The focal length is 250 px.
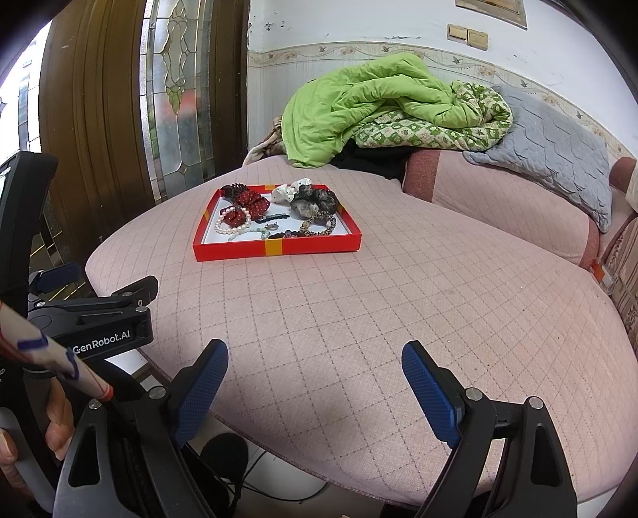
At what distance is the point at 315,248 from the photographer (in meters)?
0.376

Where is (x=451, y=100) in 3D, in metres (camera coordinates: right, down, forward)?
(0.470, -0.601, 0.586)

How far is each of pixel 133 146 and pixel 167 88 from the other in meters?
0.285

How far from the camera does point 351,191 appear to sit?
637 mm

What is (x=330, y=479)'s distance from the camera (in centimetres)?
15.9

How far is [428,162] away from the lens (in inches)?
25.66

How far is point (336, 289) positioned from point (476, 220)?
60.0cm

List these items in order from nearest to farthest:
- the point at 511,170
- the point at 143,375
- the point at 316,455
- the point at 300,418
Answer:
the point at 316,455, the point at 300,418, the point at 143,375, the point at 511,170

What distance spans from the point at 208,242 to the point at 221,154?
2.977ft

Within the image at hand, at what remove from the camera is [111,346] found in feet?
0.303

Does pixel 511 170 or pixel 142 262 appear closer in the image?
pixel 142 262

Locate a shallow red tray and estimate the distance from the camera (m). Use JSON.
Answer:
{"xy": [278, 248], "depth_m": 0.364}

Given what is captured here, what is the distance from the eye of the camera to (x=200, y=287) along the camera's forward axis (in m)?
0.308

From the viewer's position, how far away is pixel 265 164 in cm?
77.5

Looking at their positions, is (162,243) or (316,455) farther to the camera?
(162,243)

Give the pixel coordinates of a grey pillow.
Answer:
[550,152]

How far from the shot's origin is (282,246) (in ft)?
1.186

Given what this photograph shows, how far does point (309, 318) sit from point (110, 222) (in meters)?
0.893

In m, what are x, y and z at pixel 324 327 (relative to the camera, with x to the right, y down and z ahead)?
(0.011, 0.059, 0.270)
